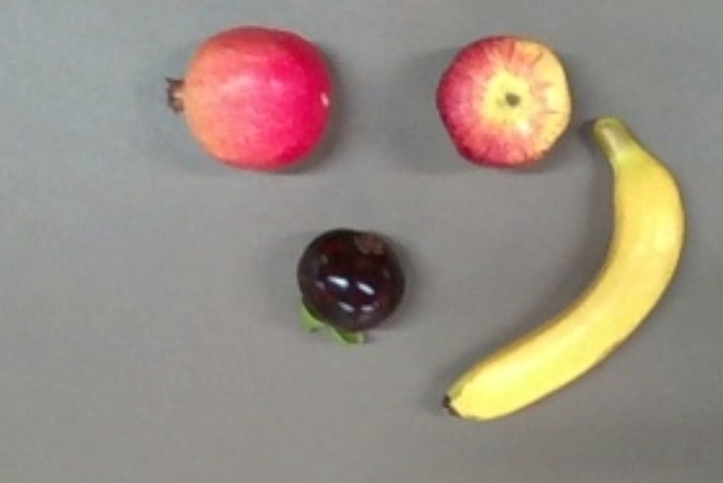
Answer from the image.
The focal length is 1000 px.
> Suppose a light puff of air blows the uniformly red round fruit at <254, 86> slightly toward the camera's left. Do the uniformly red round fruit at <254, 86> and the yellow banana end up further apart or closer together?
(1) closer together (2) further apart
2
> Which side should I shove the red-and-yellow apple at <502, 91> from, right or left, so it slides out of the frame across the closer side edge?
(1) right (2) left
2
> After rotating the image a quarter turn to the right, would the uniformly red round fruit at <254, 86> sit above or below the yellow banana?
(1) above (2) below
1
> If a printed copy of the photo were rotated by 180 degrees twice, where would the red-and-yellow apple be, right or left?
(1) left (2) right
2
> When handing tools across in bottom-to-top image order, which of the red-and-yellow apple or the yellow banana passes over last?
(1) the red-and-yellow apple (2) the yellow banana
1
> When a scanner sweeps this picture from top to bottom, does it reach the uniformly red round fruit at <254, 86> later than the yellow banana?
(1) no (2) yes
1
